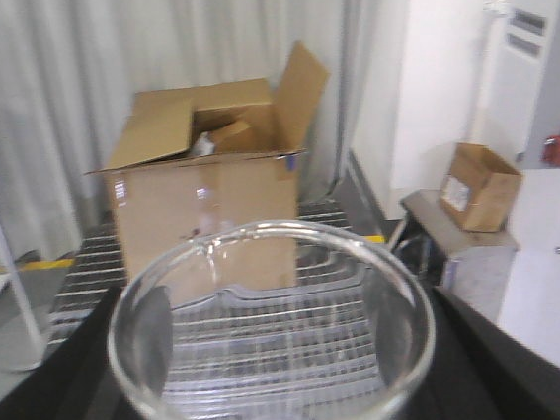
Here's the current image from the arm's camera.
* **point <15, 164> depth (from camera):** 6 feet
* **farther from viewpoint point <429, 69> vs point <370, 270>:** point <429, 69>
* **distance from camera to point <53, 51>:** 5 feet
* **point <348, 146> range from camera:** 6 feet
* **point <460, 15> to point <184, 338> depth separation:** 5 feet
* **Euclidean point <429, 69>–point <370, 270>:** 6 feet
